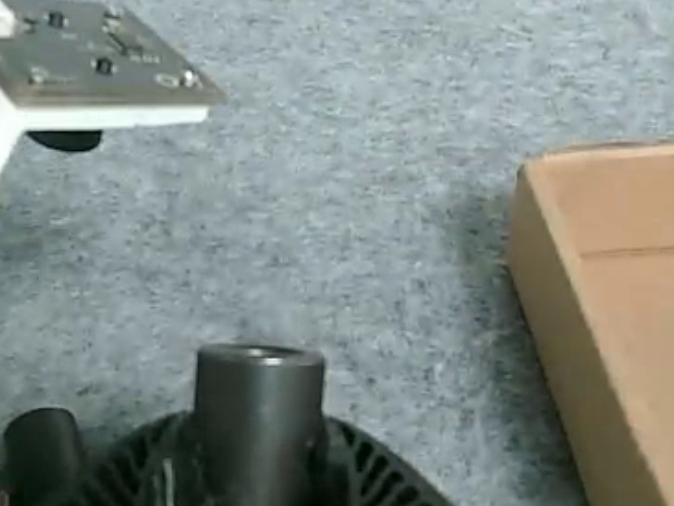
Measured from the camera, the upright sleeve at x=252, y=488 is 11 cm away.
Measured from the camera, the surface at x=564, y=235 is 22 cm away.
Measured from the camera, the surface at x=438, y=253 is 27 cm away.
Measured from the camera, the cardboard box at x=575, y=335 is 21 cm away.
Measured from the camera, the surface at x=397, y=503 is 11 cm away.
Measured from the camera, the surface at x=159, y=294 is 25 cm away.
